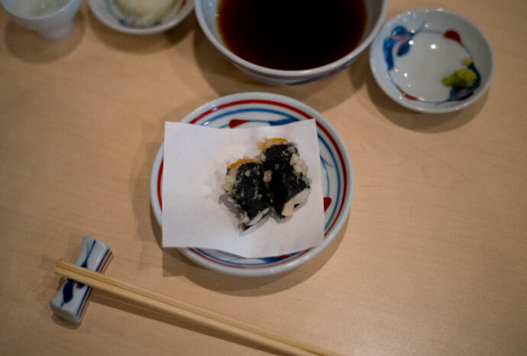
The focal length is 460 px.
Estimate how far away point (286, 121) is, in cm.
31.4
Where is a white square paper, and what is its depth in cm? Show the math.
Location: (208, 198)
Edge pixels: (163, 175), (322, 211)
Size in pixels = √((322 − 163)² + (211 − 175)²) = 163 px
Physical size ≈ 10.3 cm
Depth = focal length × physical size ÷ size in pixels = 460 × 10.3 ÷ 163 = 29.1 cm
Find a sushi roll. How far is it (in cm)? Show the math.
Location: (284, 175)
Edge pixels: (275, 138), (292, 214)
Size in pixels = √((292 − 275)² + (214 − 138)²) = 78 px
Physical size ≈ 4.7 cm
Depth = focal length × physical size ÷ size in pixels = 460 × 4.7 ÷ 78 = 27.7 cm
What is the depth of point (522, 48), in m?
0.355
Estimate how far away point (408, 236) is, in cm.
30.0
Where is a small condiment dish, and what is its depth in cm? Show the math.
Location: (431, 60)
Edge pixels: (370, 53), (493, 66)
Size in pixels = √((493 − 370)² + (66 − 53)²) = 124 px
Physical size ≈ 9.3 cm
Depth = focal length × physical size ÷ size in pixels = 460 × 9.3 ÷ 124 = 34.5 cm
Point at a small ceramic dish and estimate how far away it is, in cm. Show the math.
Location: (269, 117)
Edge pixels: (261, 274), (275, 95)
Size in pixels = √((275 − 261)² + (274 − 95)²) = 180 px
Physical size ≈ 11.6 cm
Depth = focal length × physical size ÷ size in pixels = 460 × 11.6 ÷ 180 = 29.6 cm
